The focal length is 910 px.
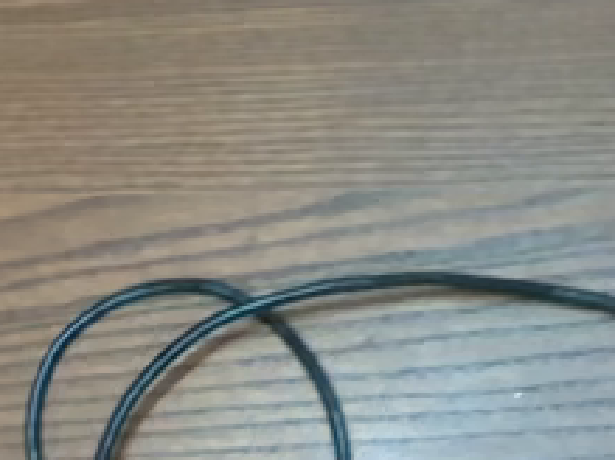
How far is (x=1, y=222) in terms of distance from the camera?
0.351 metres

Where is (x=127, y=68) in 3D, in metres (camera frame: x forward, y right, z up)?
(0.371, -0.075, 0.067)

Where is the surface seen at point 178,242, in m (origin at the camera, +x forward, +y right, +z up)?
(0.340, -0.049, -0.004)

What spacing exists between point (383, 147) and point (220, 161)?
0.205ft

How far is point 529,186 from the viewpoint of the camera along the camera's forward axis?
0.334m

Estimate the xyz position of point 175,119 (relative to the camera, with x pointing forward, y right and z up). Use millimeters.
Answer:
(359, -53, 45)

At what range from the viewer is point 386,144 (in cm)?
34.6

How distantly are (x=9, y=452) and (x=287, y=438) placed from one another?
0.098 meters

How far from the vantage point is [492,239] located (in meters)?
0.328

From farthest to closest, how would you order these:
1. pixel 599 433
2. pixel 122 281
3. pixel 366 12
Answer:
pixel 366 12
pixel 122 281
pixel 599 433

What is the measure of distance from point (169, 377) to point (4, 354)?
0.064 metres

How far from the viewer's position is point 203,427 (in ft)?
1.035

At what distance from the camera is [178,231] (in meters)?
0.342

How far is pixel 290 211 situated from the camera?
34.0 centimetres

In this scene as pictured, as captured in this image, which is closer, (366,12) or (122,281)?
(122,281)

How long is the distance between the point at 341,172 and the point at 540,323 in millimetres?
88

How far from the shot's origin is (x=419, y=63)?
0.356 metres

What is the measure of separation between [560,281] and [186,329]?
0.131 meters

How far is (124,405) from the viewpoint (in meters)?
0.316

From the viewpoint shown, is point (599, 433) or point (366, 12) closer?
point (599, 433)

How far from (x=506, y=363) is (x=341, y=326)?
5.6 cm

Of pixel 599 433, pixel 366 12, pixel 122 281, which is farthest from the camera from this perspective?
pixel 366 12
